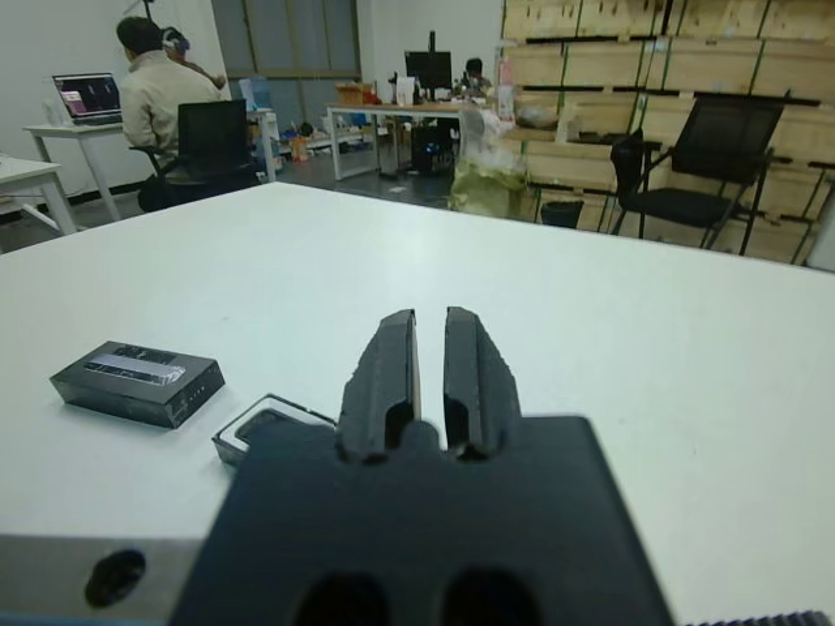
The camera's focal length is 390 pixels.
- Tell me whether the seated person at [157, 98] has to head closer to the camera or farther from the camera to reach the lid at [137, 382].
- Closer.
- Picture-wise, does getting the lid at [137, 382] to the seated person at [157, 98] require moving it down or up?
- Up.
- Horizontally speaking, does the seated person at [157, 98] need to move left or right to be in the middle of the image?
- Right.
